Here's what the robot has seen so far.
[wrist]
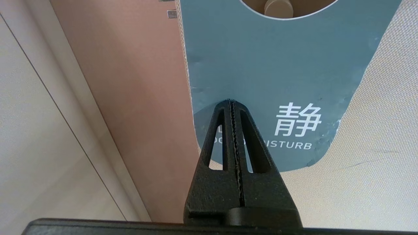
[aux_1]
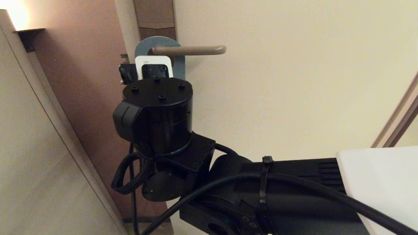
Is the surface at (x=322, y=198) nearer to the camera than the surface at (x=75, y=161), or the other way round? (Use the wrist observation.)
The surface at (x=322, y=198) is closer.
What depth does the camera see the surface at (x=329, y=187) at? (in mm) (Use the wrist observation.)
It's roughly 216mm from the lens.
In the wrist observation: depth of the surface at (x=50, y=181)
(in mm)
Approximately 384mm.
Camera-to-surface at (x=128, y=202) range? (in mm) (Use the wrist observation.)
I'd estimate 629mm.
